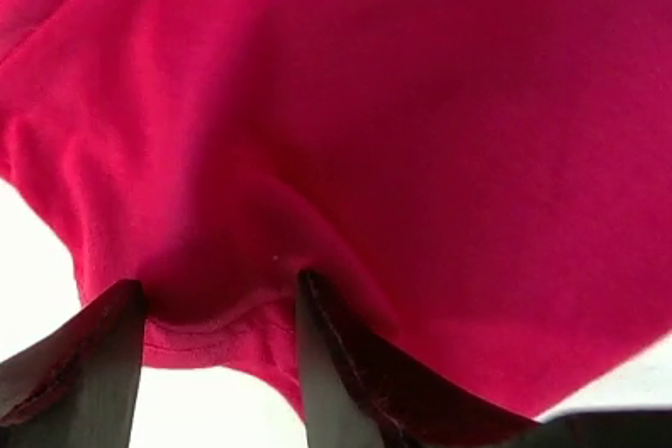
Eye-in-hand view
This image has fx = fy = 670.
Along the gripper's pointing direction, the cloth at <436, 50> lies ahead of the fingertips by 1.8 cm.
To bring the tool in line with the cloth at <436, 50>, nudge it right.
